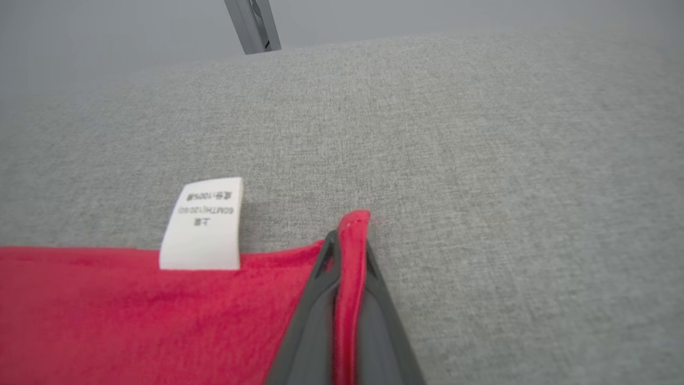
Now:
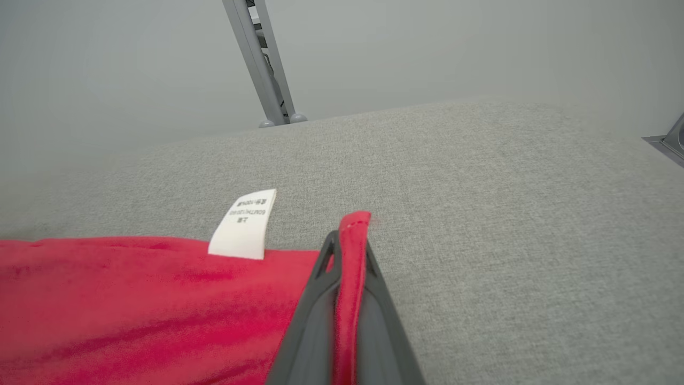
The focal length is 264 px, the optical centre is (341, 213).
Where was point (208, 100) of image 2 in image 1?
[167, 27]
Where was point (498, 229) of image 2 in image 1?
[627, 245]
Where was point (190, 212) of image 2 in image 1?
[82, 186]
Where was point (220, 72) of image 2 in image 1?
out of view
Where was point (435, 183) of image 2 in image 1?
[501, 149]
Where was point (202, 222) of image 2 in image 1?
[95, 206]
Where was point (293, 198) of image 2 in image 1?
[253, 166]
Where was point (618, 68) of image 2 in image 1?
[681, 16]
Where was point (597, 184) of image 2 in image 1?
out of view
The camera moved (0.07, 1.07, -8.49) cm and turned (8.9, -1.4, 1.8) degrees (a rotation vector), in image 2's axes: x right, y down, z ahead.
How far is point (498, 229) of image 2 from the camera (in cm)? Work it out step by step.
Same point in image 1: (627, 245)
Lens distortion: too large to triangulate
Depth by eye ≈ 16.5 cm
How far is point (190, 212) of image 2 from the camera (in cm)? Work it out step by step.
Same point in image 1: (82, 186)
Lens distortion: too large to triangulate
Depth by eye ≈ 20.8 cm
